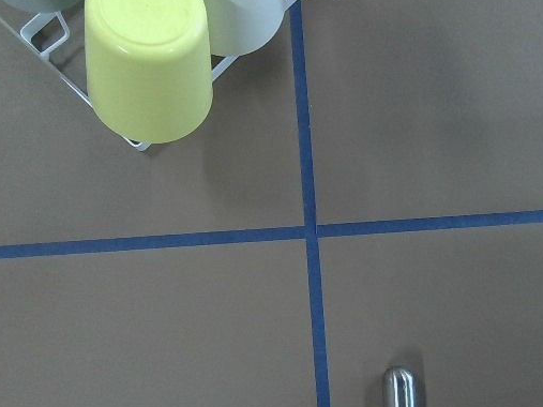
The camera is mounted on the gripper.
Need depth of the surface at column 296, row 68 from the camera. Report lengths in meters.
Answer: Depth: 0.404 meters.
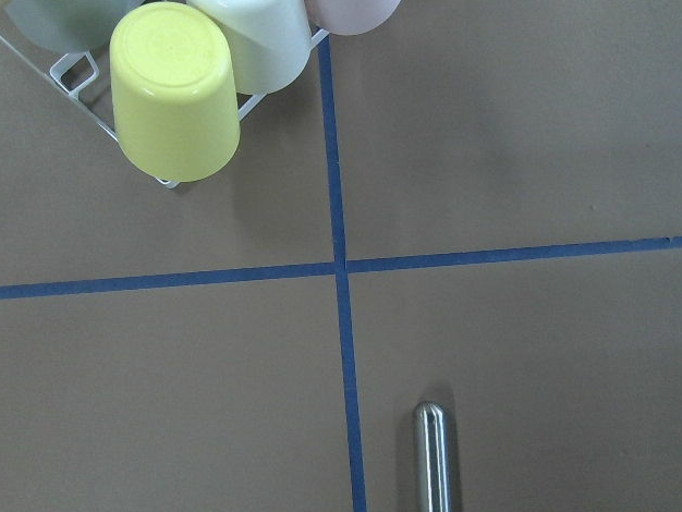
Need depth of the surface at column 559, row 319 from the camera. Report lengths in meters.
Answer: Depth: 0.397 meters.
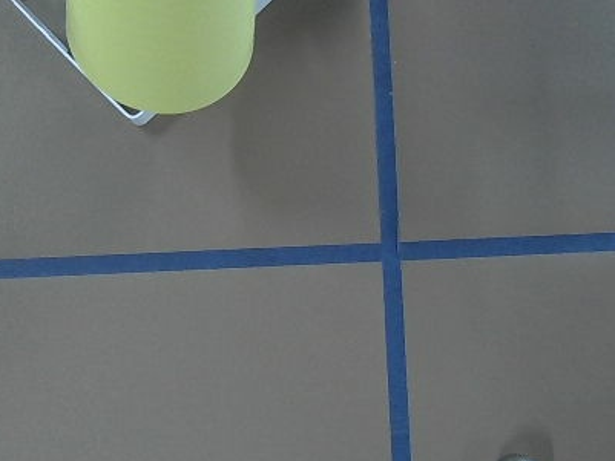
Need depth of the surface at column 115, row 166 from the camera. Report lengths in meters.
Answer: Depth: 0.377 meters.
